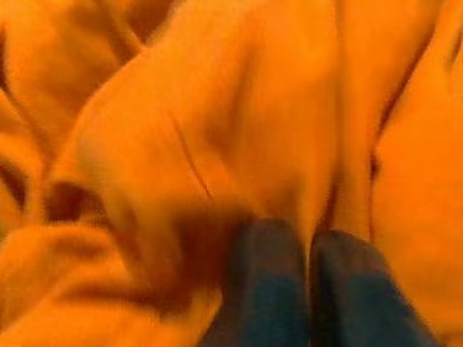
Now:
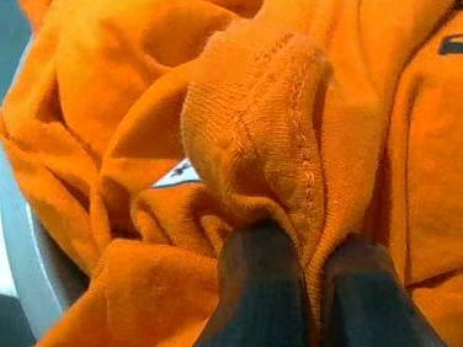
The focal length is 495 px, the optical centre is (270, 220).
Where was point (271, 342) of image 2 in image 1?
on the gripper
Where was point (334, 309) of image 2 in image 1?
on the gripper
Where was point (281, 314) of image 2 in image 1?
on the gripper
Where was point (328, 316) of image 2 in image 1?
on the gripper
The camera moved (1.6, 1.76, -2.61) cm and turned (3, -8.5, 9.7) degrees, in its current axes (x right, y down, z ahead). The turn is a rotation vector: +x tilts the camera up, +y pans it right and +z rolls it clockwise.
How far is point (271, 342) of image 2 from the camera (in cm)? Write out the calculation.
Match in image 1: it moves with the camera, so can't triangulate
Depth by eye ≈ 6.2 cm
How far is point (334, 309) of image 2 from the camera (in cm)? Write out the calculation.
Match in image 1: it moves with the camera, so can't triangulate
Depth by eye ≈ 7.2 cm
